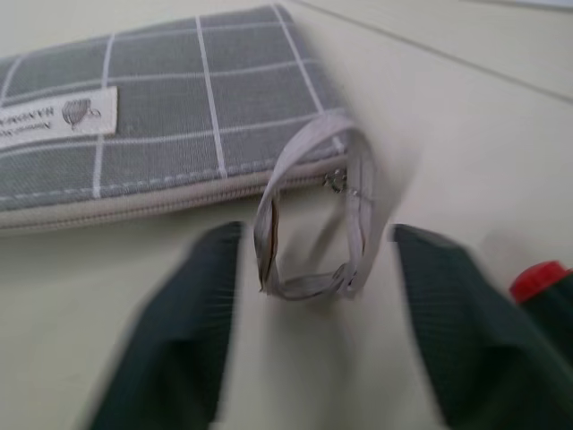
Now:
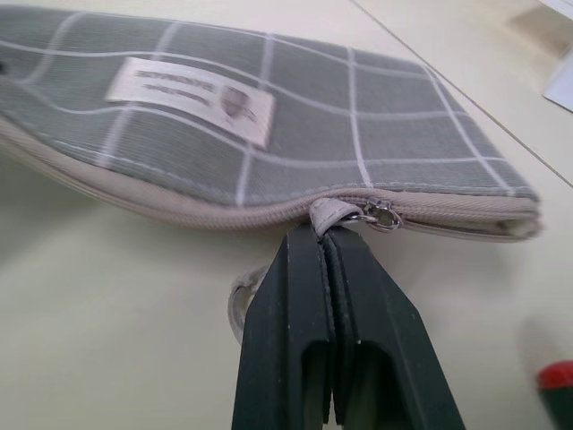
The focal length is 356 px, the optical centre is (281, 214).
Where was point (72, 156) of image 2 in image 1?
out of view
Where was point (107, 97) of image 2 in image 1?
out of view
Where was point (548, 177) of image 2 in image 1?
[469, 75]
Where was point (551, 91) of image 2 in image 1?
out of view
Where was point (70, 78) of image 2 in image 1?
out of view
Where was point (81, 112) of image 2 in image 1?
out of view
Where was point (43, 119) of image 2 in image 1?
out of view
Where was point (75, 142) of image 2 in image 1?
out of view
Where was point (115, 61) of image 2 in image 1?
out of view
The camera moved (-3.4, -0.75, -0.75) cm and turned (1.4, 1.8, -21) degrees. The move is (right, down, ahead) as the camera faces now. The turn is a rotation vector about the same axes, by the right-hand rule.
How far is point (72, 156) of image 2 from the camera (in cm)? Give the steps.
In image 1: out of view, so can't triangulate
Estimated depth: about 9.6 cm
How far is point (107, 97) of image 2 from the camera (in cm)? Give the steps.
In image 1: out of view, so can't triangulate
Estimated depth: about 11.3 cm
